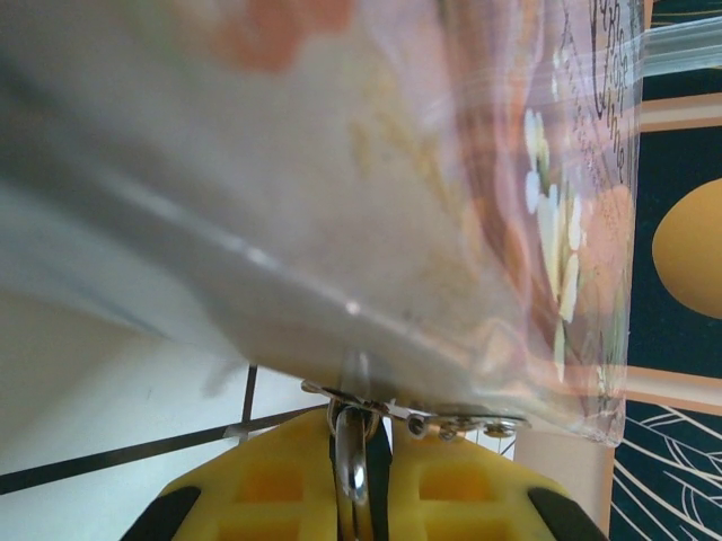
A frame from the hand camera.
Q1. Give me the depth of the surface at column 438, row 260.
A: 10.6 cm B: 3.7 cm C: 6.2 cm
A1. C

Q2. What's the camera's distance to the surface at column 253, row 443?
A: 5.2 cm B: 3.5 cm C: 7.8 cm D: 11.5 cm
A2. C

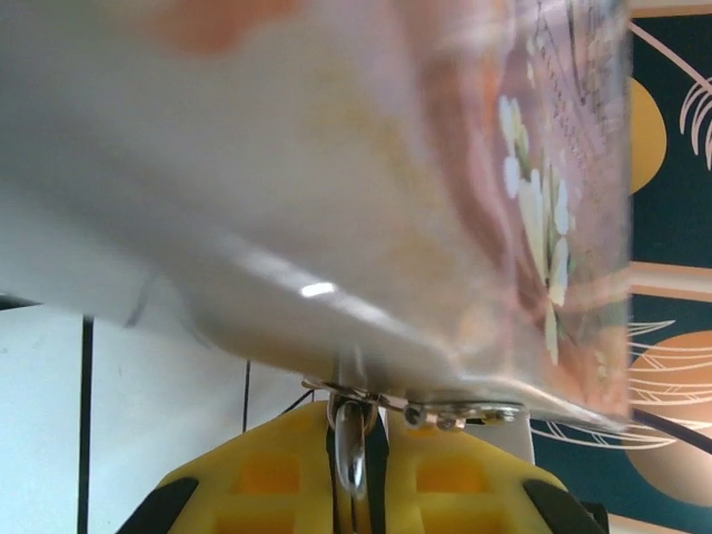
Q3. Give me the depth of the surface at column 324, row 448.
A: 4.7 cm B: 7.2 cm C: 16.8 cm D: 11.0 cm
A3. B

Q4. What's the camera's distance to the surface at column 310, row 507?
A: 3.2 cm B: 1.1 cm C: 5.7 cm D: 1.9 cm
A4. C

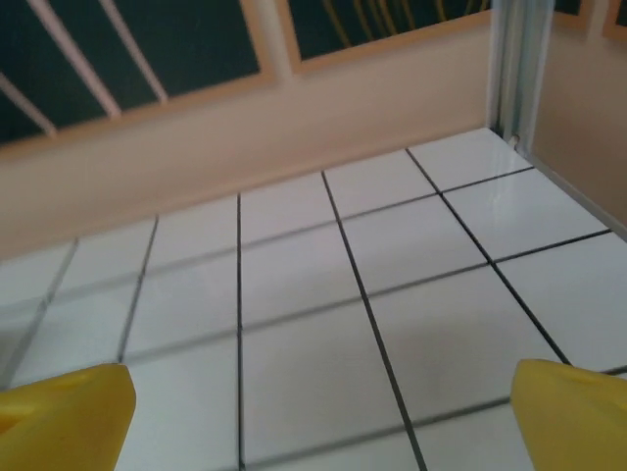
Q5. Give me the depth of the surface at column 24, row 369.
A: 14.6 cm B: 31.9 cm
A5. B

Q6. What's the camera's distance to the surface at column 415, row 93?
A: 28.6 cm B: 18.3 cm C: 11.7 cm D: 44.8 cm
A6. D

